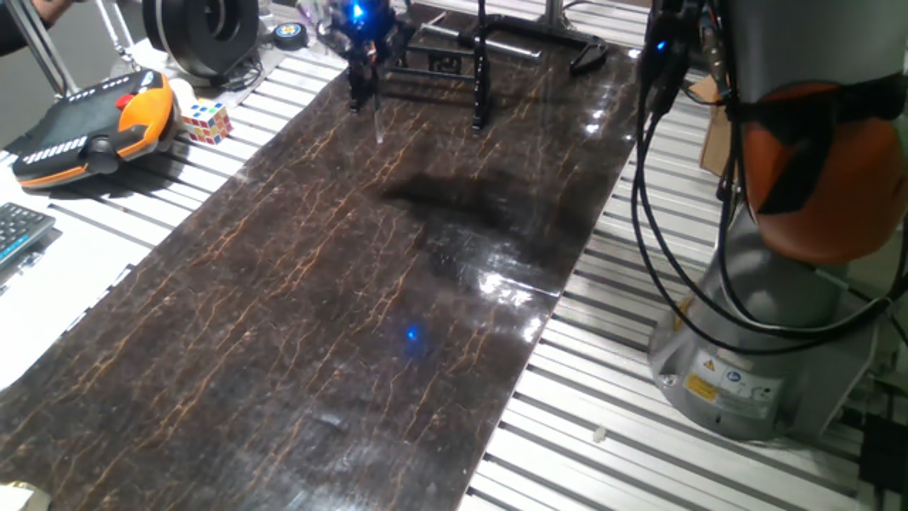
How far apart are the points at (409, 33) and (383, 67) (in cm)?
8.4
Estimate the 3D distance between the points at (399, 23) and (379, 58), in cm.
6.7
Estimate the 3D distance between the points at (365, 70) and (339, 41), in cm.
5.7
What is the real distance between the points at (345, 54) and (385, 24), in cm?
7.9
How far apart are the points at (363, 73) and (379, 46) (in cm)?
7.3
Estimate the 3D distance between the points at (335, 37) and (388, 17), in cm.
8.4
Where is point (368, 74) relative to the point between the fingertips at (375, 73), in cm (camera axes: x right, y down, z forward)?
-0.8, 0.6, -1.4
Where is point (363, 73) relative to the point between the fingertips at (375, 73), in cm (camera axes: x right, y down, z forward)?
-1.5, 0.3, -1.1
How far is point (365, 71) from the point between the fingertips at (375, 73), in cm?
2.4
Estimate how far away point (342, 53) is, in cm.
88.7
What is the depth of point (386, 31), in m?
0.855
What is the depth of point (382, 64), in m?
0.920
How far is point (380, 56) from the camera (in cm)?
89.5
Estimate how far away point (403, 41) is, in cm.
87.1
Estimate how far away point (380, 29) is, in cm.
84.9
